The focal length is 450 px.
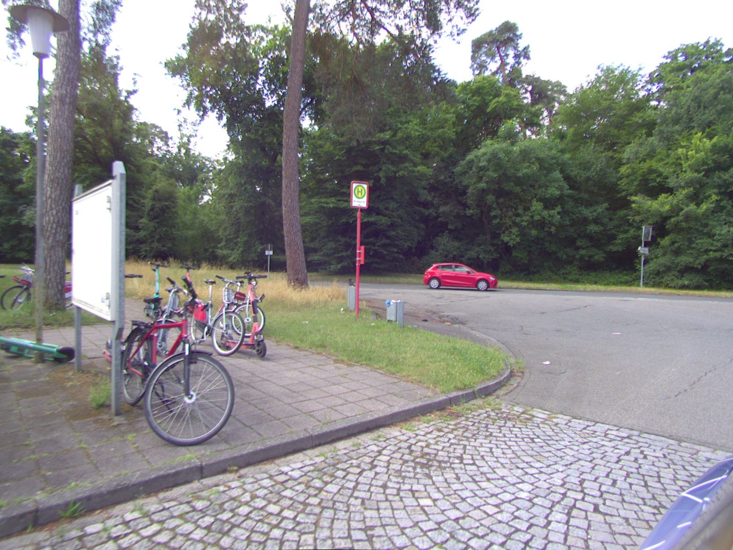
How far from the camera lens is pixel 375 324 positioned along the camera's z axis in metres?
10.1

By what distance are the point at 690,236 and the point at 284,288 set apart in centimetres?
3009

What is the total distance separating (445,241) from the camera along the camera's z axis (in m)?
39.5

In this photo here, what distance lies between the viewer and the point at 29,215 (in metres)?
39.6

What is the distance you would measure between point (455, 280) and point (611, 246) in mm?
20629

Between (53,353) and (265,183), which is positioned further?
(265,183)

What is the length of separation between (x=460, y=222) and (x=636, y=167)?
13058 millimetres

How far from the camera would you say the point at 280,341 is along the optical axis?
7961mm

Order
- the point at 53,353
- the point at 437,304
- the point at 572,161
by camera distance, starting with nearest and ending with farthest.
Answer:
the point at 53,353, the point at 437,304, the point at 572,161

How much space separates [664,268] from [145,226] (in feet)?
136

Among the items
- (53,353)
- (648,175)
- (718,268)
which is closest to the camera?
(53,353)

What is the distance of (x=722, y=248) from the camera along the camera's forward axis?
104 feet

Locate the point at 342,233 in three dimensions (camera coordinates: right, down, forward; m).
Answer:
(-1.90, -3.13, 35.54)

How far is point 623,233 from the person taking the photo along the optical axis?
122 feet

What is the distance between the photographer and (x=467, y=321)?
14.4 m

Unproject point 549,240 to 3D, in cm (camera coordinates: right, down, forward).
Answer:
(1588, -288, 4099)

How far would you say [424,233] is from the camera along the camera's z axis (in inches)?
1730

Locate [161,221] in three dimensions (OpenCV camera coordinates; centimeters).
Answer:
(-1858, -468, 3988)

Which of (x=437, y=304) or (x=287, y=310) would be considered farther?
(x=437, y=304)

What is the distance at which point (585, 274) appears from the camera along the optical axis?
39800mm

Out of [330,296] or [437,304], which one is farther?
[437,304]

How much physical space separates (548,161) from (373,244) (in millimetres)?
14302

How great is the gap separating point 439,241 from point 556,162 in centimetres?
1156
